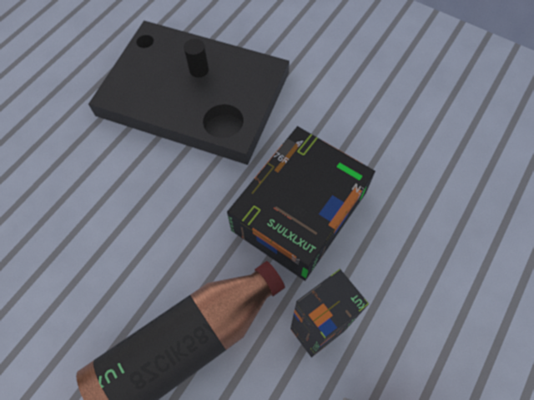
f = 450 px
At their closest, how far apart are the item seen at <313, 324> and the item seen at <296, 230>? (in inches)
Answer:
1
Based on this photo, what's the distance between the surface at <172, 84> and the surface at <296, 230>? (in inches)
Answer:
9
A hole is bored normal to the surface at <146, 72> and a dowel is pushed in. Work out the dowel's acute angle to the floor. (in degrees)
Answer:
90
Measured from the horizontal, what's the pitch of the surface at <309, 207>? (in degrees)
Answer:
0
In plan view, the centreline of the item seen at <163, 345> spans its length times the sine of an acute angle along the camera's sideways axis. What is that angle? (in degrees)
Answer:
56
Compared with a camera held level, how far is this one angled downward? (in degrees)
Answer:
65
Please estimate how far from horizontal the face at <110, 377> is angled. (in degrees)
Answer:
4
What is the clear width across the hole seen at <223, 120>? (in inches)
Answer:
2
